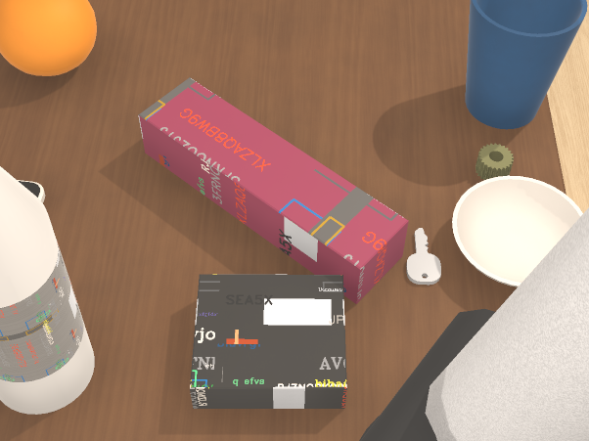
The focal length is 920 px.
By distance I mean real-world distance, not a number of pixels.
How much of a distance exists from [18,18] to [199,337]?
0.280 m

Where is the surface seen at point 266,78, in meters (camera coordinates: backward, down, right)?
(-0.711, -0.110, -0.022)

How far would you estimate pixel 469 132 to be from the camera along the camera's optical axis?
679 millimetres

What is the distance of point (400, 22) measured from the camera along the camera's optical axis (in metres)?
0.754

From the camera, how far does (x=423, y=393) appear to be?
413 mm

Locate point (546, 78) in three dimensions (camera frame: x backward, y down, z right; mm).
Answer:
(-637, -100, 178)

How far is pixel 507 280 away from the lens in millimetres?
573

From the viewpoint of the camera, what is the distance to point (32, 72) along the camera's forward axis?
0.685 meters

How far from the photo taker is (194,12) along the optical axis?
2.486 feet

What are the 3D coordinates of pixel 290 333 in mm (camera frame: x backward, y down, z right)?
(-544, 67, -3)

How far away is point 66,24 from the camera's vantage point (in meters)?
0.663

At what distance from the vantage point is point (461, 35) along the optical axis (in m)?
0.744

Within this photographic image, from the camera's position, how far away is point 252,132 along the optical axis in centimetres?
62.1

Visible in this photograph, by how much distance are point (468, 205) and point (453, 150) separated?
6.7 centimetres

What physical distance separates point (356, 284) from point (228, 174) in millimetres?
111
